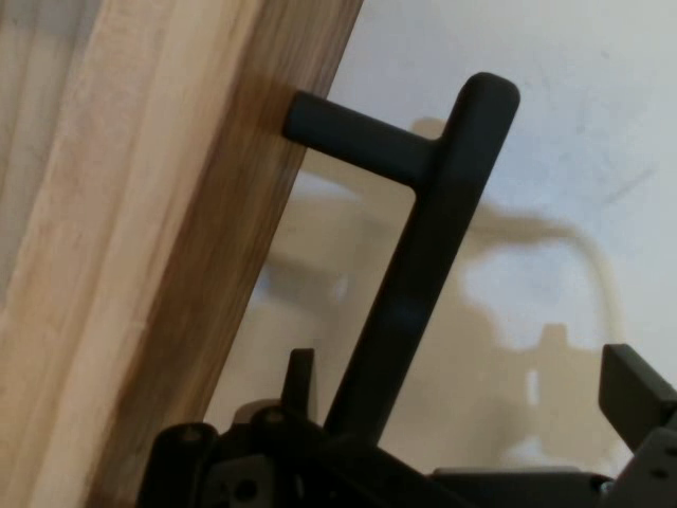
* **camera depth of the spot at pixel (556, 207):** 23.0cm
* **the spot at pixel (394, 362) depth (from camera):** 16.4cm
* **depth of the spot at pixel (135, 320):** 12.1cm
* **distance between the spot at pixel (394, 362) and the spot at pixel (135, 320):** 7.0cm
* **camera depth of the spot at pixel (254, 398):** 24.5cm
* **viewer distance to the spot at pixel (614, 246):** 22.9cm
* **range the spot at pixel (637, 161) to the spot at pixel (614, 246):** 3.1cm
